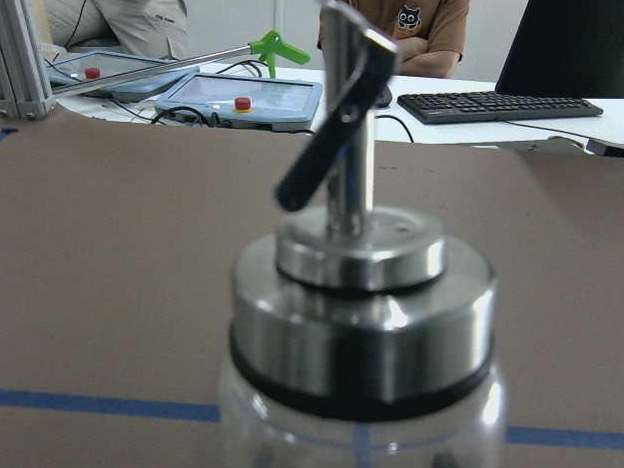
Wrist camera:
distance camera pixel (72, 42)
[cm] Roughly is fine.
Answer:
139 cm.
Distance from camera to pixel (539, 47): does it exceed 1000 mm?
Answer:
No.
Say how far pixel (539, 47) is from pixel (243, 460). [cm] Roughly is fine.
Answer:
62 cm.
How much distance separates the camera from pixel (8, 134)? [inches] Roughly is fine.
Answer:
21 in.
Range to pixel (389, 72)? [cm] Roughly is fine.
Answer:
20 cm.
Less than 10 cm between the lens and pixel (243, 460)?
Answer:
No.
